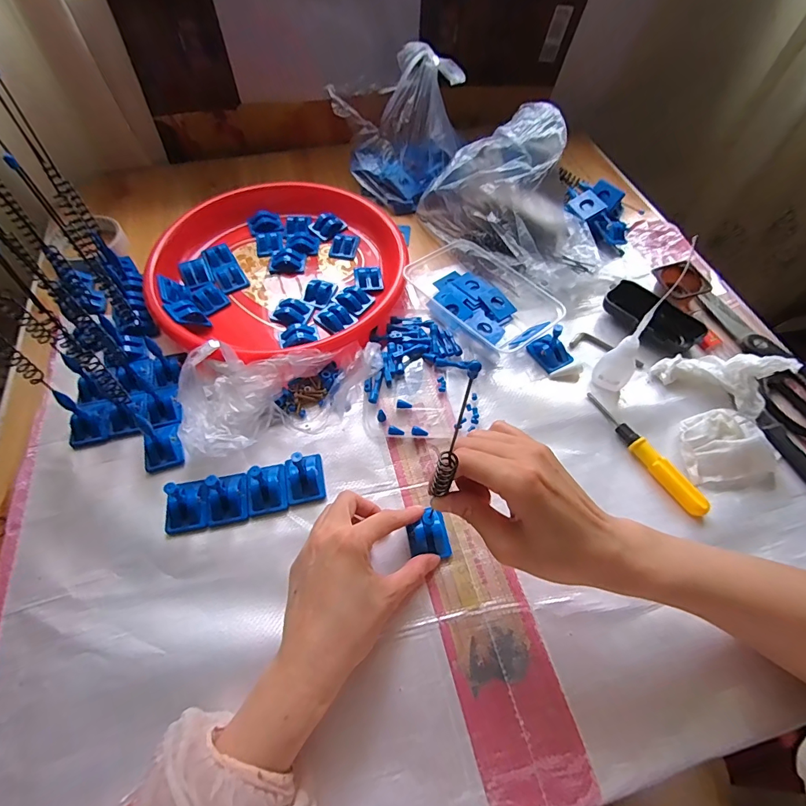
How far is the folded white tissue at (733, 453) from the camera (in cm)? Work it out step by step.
Edge pixels: (680, 453), (777, 454)
True size across the line of sight: about 9.2 cm
Size in the image = sqrt((777 - 680)^2 + (454 - 453)^2) = 97 px
Focal length: about 430 px
Distance from the camera = focal length * true size / size in the image = 430 * 9.2 / 97 = 40.8 cm
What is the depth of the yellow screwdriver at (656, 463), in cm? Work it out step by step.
Edge pixels: (587, 395), (706, 515)
True size across the line of sight: about 16.1 cm
Size in the image = sqrt((706 - 587)^2 + (515 - 395)^2) = 169 px
Distance from the camera = focal length * true size / size in the image = 430 * 16.1 / 169 = 41.0 cm
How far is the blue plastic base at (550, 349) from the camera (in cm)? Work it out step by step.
Edge pixels: (526, 351), (562, 327)
True size across the line of sight: about 4.6 cm
Size in the image = sqrt((562 - 526)^2 + (351 - 327)^2) = 43 px
Distance from the camera = focal length * true size / size in the image = 430 * 4.6 / 43 = 46.0 cm
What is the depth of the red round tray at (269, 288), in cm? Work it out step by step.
Edge pixels: (143, 273), (404, 273)
True size across the line of sight: about 31.2 cm
Size in the image = 404 - 143 = 261 px
Distance from the camera = focal length * true size / size in the image = 430 * 31.2 / 261 = 51.4 cm
